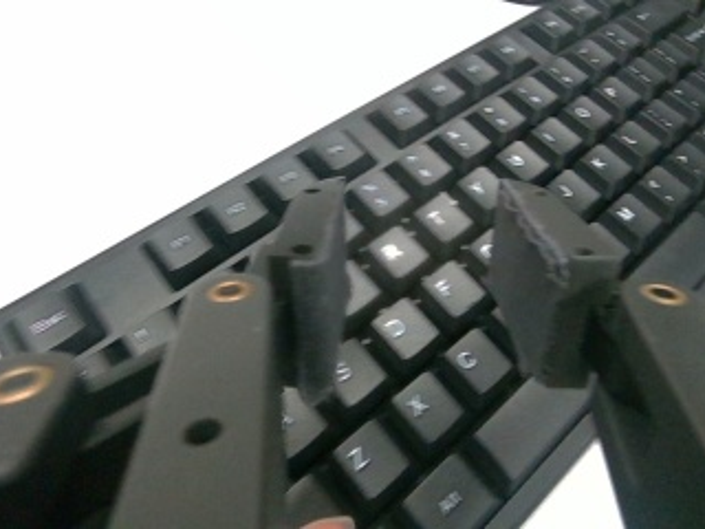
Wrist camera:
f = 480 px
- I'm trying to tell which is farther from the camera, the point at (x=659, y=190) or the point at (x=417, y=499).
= point at (x=659, y=190)
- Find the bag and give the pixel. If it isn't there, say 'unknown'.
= unknown
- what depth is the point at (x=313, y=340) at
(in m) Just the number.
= 0.085
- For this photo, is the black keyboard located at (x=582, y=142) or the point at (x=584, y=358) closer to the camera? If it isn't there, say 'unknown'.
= point at (x=584, y=358)
